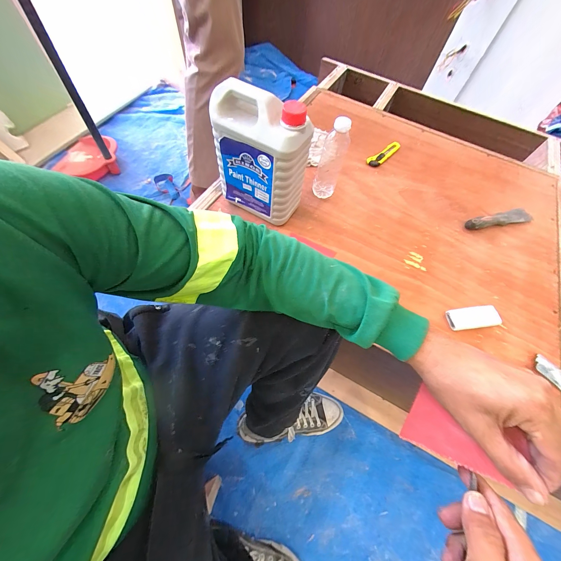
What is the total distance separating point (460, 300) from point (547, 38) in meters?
1.374

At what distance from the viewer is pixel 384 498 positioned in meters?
0.626

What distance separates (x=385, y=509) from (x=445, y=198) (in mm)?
819

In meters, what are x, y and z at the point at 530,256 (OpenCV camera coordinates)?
(0.594, -0.057, 0.580)

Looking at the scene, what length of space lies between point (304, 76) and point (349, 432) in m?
1.713

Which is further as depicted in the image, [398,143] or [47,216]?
[398,143]

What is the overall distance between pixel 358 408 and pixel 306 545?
329mm

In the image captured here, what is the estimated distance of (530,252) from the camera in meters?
0.588

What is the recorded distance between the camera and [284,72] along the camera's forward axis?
135.8 centimetres

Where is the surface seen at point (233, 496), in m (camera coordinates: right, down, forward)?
(-0.116, 0.534, 0.602)

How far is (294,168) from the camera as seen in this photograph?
44.6cm

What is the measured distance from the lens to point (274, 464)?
63.7 cm

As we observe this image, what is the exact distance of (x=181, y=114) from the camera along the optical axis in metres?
1.229

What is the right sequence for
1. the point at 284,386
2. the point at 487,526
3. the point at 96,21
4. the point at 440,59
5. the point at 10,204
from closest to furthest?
the point at 10,204 → the point at 487,526 → the point at 284,386 → the point at 96,21 → the point at 440,59

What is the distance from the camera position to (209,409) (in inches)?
14.09

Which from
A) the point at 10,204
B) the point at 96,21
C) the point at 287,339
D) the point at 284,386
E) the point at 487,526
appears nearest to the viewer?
the point at 10,204

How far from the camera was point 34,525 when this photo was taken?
191mm

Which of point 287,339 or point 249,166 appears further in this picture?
point 249,166

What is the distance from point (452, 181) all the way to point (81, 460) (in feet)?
3.038

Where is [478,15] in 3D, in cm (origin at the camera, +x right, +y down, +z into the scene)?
(82.7, -110.7, 101.9)

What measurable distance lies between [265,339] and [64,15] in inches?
38.55

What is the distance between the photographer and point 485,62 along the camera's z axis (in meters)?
1.128

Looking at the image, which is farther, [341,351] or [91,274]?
[341,351]
